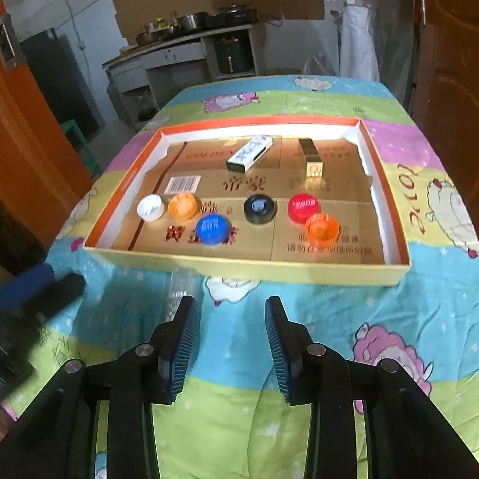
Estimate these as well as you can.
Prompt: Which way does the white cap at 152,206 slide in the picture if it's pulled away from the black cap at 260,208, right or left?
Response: left

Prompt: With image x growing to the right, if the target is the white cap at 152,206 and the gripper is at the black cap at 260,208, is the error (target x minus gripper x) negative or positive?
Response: negative

